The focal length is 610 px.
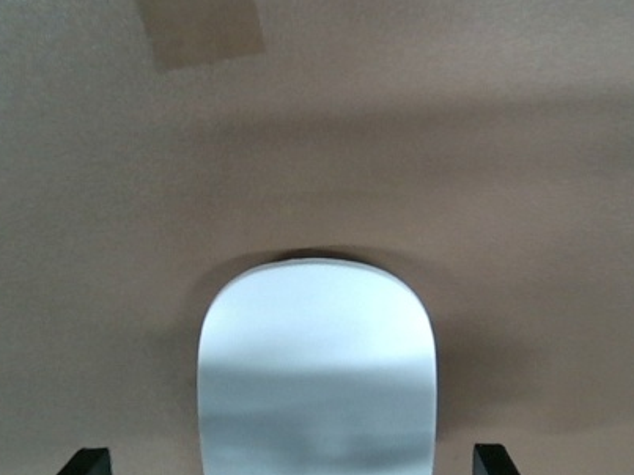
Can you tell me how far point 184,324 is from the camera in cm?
16.1

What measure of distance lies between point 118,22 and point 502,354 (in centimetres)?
12.3

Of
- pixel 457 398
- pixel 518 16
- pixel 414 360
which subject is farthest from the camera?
pixel 457 398

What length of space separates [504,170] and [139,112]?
8.3cm

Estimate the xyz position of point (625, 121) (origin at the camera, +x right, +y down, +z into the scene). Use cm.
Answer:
(6.8, -2.6, 13.2)

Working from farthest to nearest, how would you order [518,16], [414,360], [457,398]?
[457,398]
[414,360]
[518,16]

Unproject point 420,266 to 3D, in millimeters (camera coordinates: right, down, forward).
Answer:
(26, 7, 150)

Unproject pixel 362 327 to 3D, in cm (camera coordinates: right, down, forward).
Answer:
(1.1, 2.2, 14.6)

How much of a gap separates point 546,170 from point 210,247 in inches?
3.22

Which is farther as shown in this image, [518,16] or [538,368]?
[538,368]

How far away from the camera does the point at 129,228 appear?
149mm

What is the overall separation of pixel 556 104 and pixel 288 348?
0.08 m

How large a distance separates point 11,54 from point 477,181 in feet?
0.35

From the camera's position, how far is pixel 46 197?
14.6 centimetres

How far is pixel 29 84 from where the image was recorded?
13.4 cm

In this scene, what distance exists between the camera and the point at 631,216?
0.14 meters

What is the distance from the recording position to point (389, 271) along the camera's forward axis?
0.15m

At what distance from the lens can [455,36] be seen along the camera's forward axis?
126 mm

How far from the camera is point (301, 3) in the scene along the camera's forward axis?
0.12 meters

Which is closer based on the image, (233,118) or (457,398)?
(233,118)

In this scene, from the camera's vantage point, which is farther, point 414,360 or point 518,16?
point 414,360

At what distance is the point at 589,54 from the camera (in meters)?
0.13
